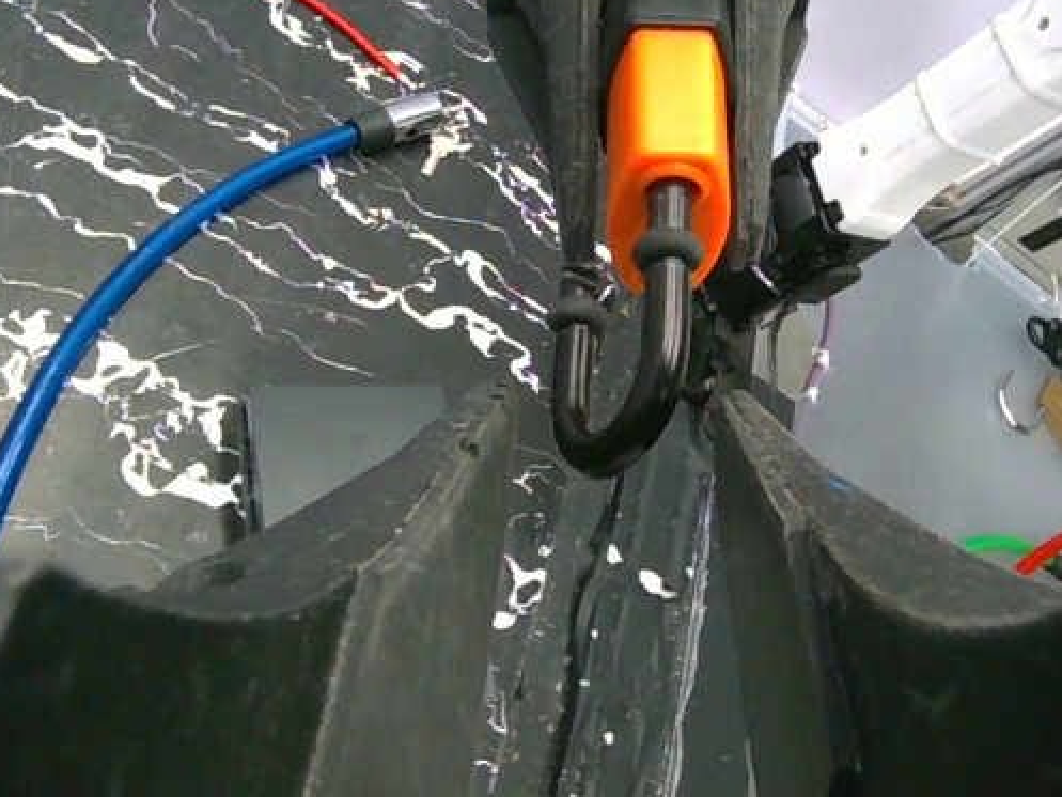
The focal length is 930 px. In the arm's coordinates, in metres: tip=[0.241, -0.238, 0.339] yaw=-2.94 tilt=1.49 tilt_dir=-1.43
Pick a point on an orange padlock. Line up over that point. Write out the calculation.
Orange padlock: at (669, 92)
Where the gripper would land: (609, 402)
Offset right in the picture ≈ -0.011 m (measured parallel to the ground, though from here the point appears right of the landing spot)
Offset up in the picture ≈ 0.038 m
Picture right, in the arm's axes = (cos(yaw), sin(yaw)) = (cos(-2.94), sin(-2.94)) = (-0.980, -0.200)
Picture up, in the arm's axes = (-sin(yaw), cos(yaw)) = (0.200, -0.980)
Move = offset right * picture right + offset up * picture up = -0.011 * (-0.980, -0.200) + 0.038 * (0.200, -0.980) = (0.018, -0.035) m
Goal = tip + move = (0.241, -0.238) + (0.018, -0.035) = (0.259, -0.273) m
Distance to move = sqrt(0.018^2 + (-0.035)^2) = 0.039 m
Lined up before the move (within 0.02 m)? 0.039 >= 0.02, so no
